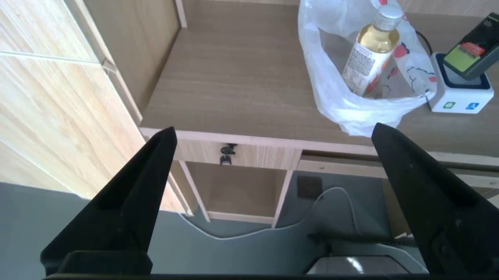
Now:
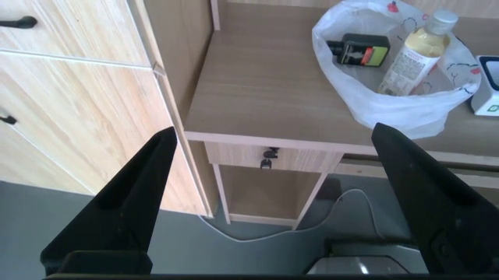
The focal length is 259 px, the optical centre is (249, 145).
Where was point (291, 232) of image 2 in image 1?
[271, 230]
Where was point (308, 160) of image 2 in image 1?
[268, 157]
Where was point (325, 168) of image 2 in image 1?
[287, 165]
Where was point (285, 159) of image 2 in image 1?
[246, 156]
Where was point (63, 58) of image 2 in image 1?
[13, 54]
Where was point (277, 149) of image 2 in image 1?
[235, 146]
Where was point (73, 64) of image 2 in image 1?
[24, 60]
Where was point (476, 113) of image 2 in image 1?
[433, 109]
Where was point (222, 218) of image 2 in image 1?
[201, 216]
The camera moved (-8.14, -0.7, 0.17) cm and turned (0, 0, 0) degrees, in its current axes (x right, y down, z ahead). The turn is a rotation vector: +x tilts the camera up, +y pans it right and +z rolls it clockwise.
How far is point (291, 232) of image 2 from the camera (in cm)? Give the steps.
Same point in image 1: (271, 230)
Lens distortion: small
Without the rotation = (271, 230) rotated by (0, 0, 0) degrees = (271, 230)
Disparity in x = 271 − 291 = -20 px
Pixels from centre = 271 − 249 = 22 px
Depth = (focal length × move right − pixels from centre × move ahead) ÷ disparity = (259 × (-8.14) − 22 × 0.17) ÷ (-20) = (-2108.26 − 3.74) ÷ (-20) = -2112 ÷ (-20) = 105.6 cm
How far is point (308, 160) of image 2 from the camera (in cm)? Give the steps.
Same point in image 1: (268, 157)
Lens distortion: small
Without the rotation = (268, 157) rotated by (0, 0, 0) degrees = (268, 157)
Disparity in x = 268 − 308 = -40 px
Pixels from centre = 268 − 249 = 19 px
Depth = (focal length × move right − pixels from centre × move ahead) ÷ disparity = (259 × (-8.14) − 19 × 0.17) ÷ (-40) = (-2108.26 − 3.23) ÷ (-40) = -2111.49 ÷ (-40) = 52.8 cm
